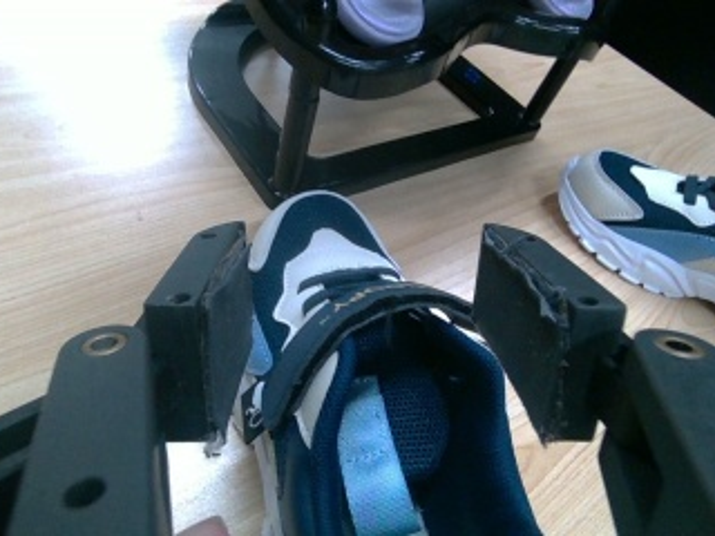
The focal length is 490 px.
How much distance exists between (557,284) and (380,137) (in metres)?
0.31

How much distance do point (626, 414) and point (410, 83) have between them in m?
0.21

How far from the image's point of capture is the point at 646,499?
0.217 feet

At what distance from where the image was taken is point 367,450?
162 mm

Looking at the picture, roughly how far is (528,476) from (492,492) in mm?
97

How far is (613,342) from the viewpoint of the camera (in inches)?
3.15

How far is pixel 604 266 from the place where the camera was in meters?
0.35

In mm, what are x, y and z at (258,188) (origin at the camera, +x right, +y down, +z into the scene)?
(-62, -49, 299)

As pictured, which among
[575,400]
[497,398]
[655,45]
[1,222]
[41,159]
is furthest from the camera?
[655,45]

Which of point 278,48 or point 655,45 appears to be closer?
point 278,48

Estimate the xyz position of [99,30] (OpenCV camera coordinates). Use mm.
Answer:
(-201, -186, 363)

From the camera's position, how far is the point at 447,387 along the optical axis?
17.1 centimetres

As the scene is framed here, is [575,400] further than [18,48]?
No

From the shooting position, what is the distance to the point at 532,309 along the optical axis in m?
0.09

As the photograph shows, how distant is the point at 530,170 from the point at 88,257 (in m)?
0.33

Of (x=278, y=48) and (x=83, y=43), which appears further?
(x=83, y=43)

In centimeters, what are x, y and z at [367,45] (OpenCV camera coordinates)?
(0.5, -10.8, 23.5)

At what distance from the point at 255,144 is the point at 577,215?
227mm

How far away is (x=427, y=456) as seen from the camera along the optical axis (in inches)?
6.52

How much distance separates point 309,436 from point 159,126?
0.844 ft

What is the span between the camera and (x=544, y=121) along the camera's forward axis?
45.6cm

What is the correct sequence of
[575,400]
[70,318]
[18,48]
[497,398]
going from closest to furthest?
[575,400], [497,398], [70,318], [18,48]

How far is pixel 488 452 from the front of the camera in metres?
0.15
